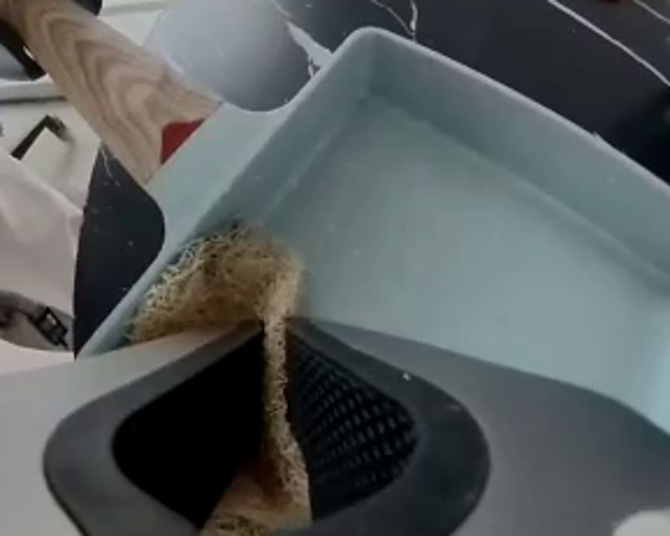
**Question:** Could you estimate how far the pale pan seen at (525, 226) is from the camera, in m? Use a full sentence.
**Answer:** The pale pan seen at (525, 226) lies at roughly 0.136 meters from the camera.

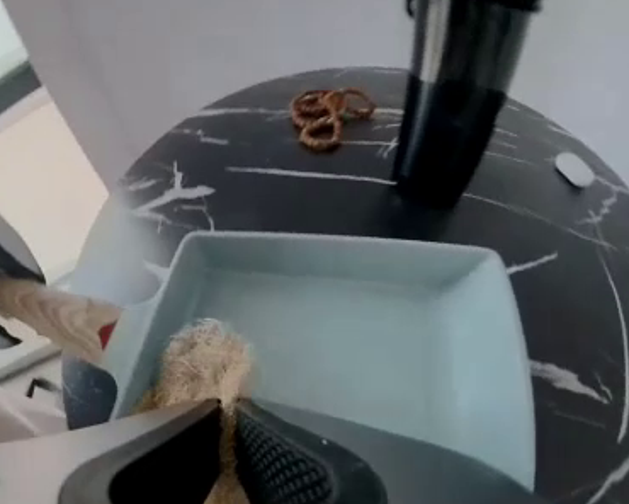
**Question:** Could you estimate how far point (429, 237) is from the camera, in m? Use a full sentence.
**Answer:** Point (429, 237) lies at roughly 0.213 meters from the camera.

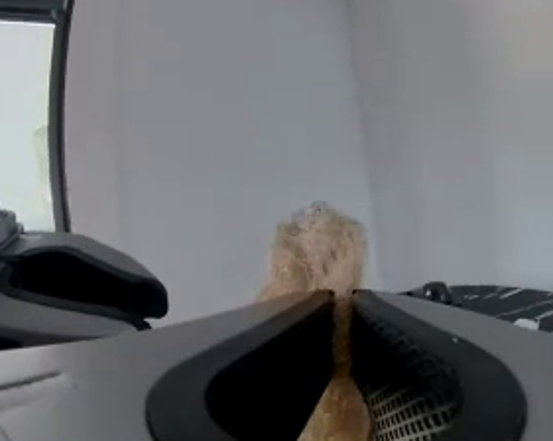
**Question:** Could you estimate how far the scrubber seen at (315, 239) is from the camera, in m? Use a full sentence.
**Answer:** The scrubber seen at (315, 239) lies at roughly 0.128 meters from the camera.

